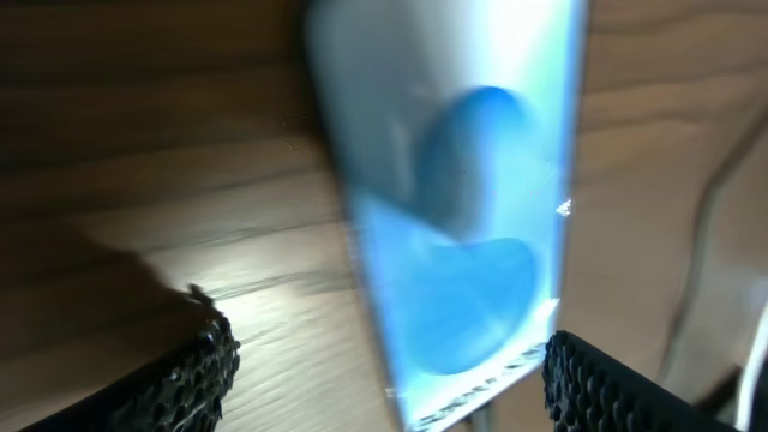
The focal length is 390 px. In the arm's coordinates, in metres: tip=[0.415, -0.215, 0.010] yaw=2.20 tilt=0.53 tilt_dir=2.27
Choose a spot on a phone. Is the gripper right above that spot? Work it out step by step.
Phone: pixel (447, 76)
Going straight down, the gripper lands at: (348, 310)
Gap right in the picture: about 0.022 m
Gap up in the picture: about 0.063 m
Picture right, in the arm's axes = (cos(yaw), sin(yaw)) = (cos(2.20), sin(2.20)) = (-0.589, 0.808)
Picture up, in the arm's axes = (-sin(yaw), cos(yaw)) = (-0.808, -0.589)
Move = gap right * picture right + gap up * picture up = 0.022 * (-0.589, 0.808) + 0.063 * (-0.808, -0.589) = (-0.064, -0.019) m
New position = tip + move = (0.415, -0.215) + (-0.064, -0.019) = (0.351, -0.234) m
Distance to move = sqrt((-0.064)^2 + (-0.019)^2) = 0.067 m
Lined up (within 0.02 m)? 0.067 >= 0.02, so no
